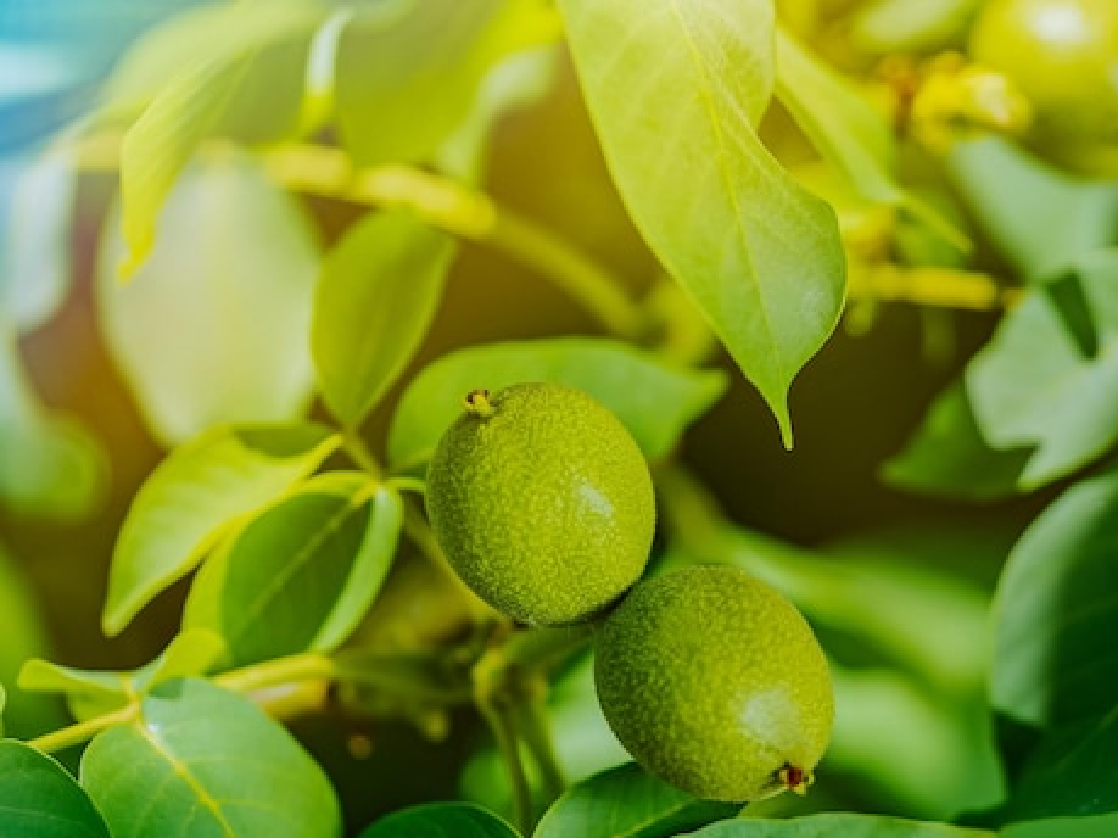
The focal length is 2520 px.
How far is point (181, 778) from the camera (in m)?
0.42
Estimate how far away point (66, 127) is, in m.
0.55
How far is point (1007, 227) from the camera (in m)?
0.62
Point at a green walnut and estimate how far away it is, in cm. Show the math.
Position in the image: (541, 503)
Edge pixels: (485, 390), (595, 615)
Span in pixels = √((595 − 485)² + (615 − 390)²) = 250 px
Physical span ≈ 4.0 cm
Distance from the camera = focal length × physical span / span in pixels = 2520 × 4.0 / 250 = 40.3 cm
